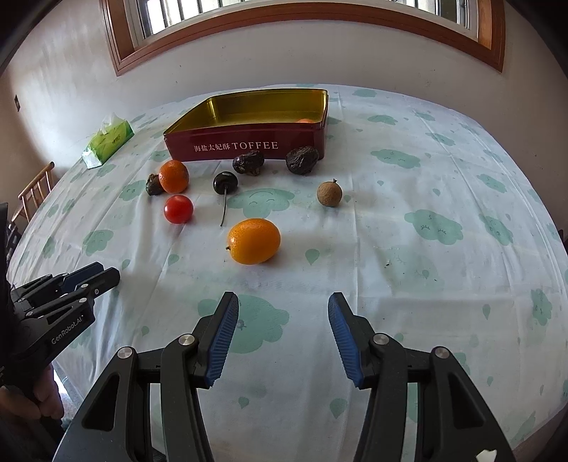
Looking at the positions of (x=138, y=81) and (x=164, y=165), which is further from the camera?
(x=138, y=81)

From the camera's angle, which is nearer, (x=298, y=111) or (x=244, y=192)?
(x=244, y=192)

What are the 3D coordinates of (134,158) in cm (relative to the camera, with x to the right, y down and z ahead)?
(-29.9, -16.8, 34.3)

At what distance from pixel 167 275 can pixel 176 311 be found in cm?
3.8

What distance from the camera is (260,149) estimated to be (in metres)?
0.260

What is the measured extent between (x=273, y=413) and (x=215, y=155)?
0.299m

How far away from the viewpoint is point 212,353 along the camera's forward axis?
2.81 inches

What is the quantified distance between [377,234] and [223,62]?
2.530 feet

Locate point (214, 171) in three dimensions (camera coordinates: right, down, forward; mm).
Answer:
(-89, -91, 264)

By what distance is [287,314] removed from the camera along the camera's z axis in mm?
150

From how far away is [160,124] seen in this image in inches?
17.64

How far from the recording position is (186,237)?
7.93 inches

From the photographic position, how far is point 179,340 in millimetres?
72

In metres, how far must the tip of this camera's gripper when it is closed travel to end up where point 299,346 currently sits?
0.036

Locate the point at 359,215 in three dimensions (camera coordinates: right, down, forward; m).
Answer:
(0.072, -0.025, 0.199)

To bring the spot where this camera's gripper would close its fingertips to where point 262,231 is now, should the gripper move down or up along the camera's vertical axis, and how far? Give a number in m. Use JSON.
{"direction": "up", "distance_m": 0.044}

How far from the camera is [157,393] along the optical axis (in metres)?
0.114

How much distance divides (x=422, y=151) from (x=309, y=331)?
0.310 m

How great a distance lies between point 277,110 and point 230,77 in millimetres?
433

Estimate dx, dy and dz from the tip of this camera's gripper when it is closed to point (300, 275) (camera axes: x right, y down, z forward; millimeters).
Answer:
(12, -10, 39)

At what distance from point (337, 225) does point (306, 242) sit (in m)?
0.034

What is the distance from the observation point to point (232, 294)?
0.370 ft

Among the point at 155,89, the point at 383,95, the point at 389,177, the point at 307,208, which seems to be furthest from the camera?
the point at 155,89

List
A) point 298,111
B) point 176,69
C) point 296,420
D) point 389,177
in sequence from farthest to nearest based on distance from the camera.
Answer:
point 176,69
point 298,111
point 389,177
point 296,420

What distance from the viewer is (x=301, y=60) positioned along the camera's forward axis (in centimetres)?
51.4

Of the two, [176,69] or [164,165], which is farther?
[176,69]

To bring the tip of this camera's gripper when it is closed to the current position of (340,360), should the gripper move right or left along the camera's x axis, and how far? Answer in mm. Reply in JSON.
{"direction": "right", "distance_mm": 37}
